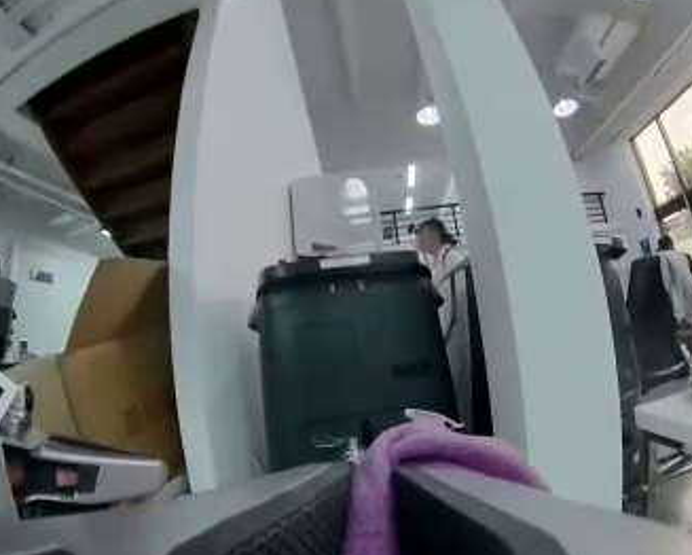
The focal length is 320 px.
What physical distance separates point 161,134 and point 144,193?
1.489 ft

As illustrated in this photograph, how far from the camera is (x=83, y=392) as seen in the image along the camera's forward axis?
660mm

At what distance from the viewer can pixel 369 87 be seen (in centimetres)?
430.3

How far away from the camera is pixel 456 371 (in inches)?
44.41

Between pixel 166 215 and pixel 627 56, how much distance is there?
6619 millimetres

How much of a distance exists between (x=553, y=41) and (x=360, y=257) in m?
5.181

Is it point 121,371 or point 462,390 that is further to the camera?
point 462,390

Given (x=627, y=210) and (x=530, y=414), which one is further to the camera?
(x=627, y=210)

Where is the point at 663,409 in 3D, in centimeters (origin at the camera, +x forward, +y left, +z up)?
(55.8, -82.0, -32.8)

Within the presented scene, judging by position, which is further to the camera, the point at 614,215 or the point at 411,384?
the point at 614,215

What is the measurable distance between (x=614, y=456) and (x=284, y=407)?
786 millimetres

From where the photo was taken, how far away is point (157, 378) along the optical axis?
3.066 ft

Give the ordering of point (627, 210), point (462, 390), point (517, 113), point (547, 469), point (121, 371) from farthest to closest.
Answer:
point (627, 210) > point (462, 390) > point (121, 371) > point (517, 113) > point (547, 469)

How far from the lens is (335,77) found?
4094mm

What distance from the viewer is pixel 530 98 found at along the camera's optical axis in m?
0.617

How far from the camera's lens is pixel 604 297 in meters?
0.510

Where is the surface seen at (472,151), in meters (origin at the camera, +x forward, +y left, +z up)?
(0.637, -0.268, 0.275)

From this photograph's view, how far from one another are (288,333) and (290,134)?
1.989 metres

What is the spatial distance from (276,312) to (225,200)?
0.540m

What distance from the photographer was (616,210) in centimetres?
524.4

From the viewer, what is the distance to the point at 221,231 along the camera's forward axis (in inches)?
43.09

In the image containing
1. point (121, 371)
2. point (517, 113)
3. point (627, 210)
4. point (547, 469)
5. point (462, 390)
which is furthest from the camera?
point (627, 210)

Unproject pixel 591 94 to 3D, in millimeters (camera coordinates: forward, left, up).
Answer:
(4374, -4234, 3356)
